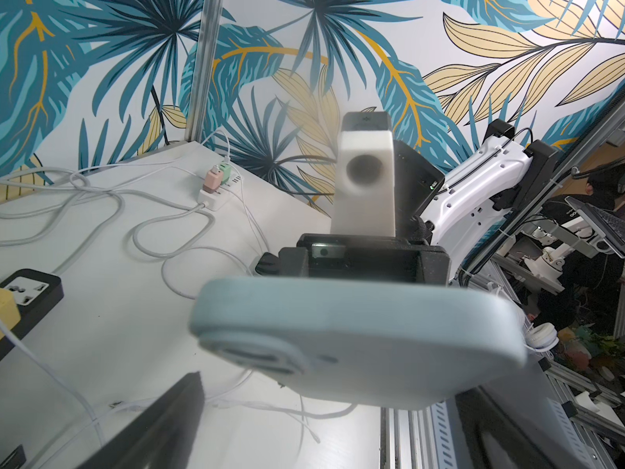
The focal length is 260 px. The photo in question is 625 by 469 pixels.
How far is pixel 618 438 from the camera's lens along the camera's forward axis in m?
0.617

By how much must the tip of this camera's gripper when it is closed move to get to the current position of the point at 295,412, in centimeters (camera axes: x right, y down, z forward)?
(-3.0, 19.8, 29.9)

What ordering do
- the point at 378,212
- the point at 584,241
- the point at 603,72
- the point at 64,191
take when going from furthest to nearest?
the point at 584,241 → the point at 603,72 → the point at 64,191 → the point at 378,212

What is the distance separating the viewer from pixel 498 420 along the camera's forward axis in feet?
0.229

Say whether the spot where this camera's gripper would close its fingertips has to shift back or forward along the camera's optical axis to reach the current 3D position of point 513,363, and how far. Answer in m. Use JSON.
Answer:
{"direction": "back", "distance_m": 0.047}

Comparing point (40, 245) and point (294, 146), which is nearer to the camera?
point (40, 245)

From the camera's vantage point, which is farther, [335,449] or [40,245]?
[40,245]

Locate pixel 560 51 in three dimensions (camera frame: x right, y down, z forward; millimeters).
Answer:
(585, -404, 579)

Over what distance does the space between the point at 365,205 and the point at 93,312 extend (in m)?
0.426

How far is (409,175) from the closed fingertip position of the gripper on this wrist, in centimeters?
19.2

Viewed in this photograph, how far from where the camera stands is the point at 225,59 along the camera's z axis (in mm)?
776

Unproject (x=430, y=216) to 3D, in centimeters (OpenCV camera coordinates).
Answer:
(14.7, -2.1, 31.7)

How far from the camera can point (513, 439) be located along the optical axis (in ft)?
0.210

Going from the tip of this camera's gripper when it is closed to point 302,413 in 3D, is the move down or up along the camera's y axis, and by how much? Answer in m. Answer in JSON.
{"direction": "down", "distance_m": 0.201}

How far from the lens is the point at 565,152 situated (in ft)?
2.189

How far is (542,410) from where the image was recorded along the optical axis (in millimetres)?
595

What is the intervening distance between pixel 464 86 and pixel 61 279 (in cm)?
90.6

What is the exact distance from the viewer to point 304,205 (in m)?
0.860

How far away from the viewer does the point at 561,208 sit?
72.0 centimetres

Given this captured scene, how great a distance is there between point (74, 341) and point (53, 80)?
0.413m

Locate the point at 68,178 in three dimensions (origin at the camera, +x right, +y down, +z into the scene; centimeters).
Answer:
(-47.8, -10.3, 54.8)

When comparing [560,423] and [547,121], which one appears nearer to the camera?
[560,423]

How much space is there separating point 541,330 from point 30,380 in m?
1.095

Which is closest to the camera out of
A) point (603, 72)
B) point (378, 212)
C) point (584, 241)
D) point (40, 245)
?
point (378, 212)

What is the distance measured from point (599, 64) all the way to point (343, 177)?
0.851m

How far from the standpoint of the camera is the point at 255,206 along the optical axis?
74.2 cm

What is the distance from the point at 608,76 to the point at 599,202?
28.5cm
